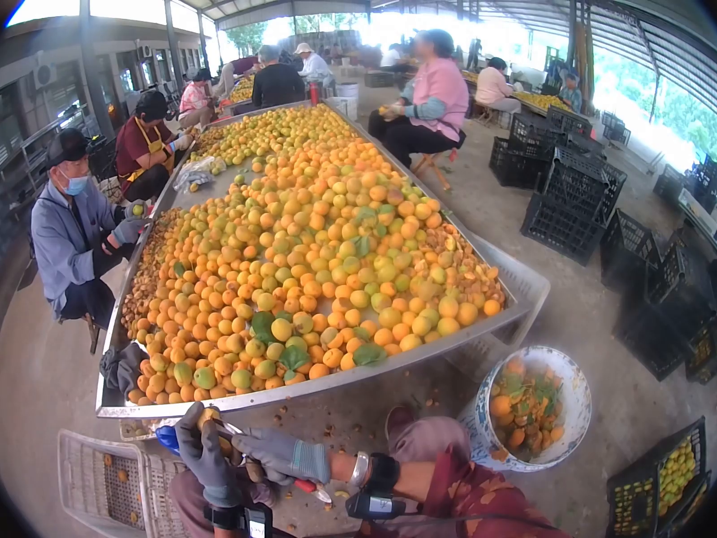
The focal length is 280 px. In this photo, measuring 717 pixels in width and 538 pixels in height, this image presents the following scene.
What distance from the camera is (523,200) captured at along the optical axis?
1.626 meters

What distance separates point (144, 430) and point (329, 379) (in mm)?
941

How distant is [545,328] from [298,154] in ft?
4.383

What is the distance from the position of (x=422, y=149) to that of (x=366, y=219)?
1041 millimetres

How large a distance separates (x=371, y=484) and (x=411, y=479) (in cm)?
5.0

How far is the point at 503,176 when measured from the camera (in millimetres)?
1834

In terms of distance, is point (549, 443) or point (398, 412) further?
point (398, 412)

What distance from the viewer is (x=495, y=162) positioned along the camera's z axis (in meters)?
1.901

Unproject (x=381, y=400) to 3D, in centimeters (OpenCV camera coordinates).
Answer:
(7.7, 44.0, 84.6)

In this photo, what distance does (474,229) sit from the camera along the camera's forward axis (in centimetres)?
151.0

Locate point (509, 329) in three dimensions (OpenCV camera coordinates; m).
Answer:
(0.606, 0.249, 0.973)

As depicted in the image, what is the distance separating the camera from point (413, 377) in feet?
2.932

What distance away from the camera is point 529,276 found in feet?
2.835

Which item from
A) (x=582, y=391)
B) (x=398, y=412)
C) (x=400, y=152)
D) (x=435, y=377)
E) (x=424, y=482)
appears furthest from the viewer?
(x=400, y=152)

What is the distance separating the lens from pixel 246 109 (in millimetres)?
2174

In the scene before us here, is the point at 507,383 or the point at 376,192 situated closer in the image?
the point at 507,383

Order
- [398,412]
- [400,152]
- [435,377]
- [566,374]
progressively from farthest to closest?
[400,152] → [435,377] → [398,412] → [566,374]

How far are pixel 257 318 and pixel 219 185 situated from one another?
0.894 metres

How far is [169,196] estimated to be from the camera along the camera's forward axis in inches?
40.28

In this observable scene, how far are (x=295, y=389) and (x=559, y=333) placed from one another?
3.713ft

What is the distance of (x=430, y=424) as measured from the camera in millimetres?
389

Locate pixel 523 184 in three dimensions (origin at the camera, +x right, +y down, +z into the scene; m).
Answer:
(1.231, -0.616, 1.711)

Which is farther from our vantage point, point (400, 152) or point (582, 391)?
point (400, 152)
